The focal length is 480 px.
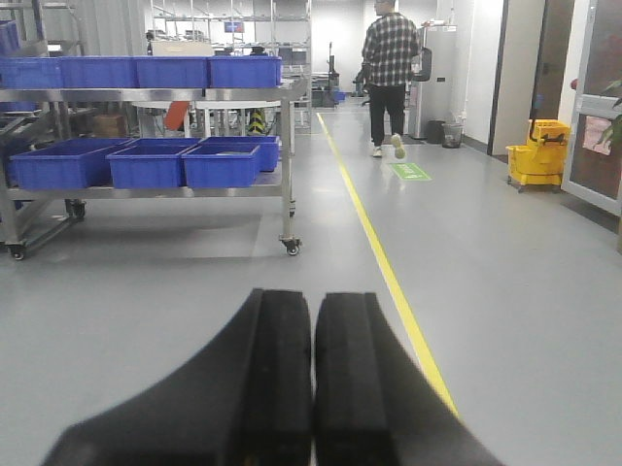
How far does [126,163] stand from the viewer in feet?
7.697

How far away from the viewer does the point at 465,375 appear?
156.5 cm

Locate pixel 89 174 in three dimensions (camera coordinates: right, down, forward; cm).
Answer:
(-103.6, -18.7, 239.9)

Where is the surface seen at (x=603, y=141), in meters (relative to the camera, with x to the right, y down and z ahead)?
(1.832, -0.426, 2.915)

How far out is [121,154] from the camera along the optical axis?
2396 mm

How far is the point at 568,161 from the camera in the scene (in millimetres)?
3277

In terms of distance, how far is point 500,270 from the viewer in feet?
7.612

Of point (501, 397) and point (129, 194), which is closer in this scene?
point (501, 397)

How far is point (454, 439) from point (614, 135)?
9.290 ft

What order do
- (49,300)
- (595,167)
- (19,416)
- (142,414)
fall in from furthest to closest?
(595,167)
(49,300)
(19,416)
(142,414)

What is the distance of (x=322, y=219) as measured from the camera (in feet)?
10.050

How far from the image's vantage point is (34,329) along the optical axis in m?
1.861

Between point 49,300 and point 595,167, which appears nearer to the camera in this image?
point 49,300

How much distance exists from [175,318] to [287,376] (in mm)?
1944

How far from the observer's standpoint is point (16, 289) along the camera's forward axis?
7.186 ft

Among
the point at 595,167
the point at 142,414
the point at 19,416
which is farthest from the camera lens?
the point at 595,167

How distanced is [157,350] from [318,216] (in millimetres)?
1637

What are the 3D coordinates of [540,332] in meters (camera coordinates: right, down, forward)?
(0.898, 0.449, 1.797)

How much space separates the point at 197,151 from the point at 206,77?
48.4cm

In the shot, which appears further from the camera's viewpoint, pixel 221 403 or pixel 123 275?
pixel 123 275

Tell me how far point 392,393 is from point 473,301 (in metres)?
2.115

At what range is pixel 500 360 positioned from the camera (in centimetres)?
163.9

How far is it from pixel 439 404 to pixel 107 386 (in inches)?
65.48
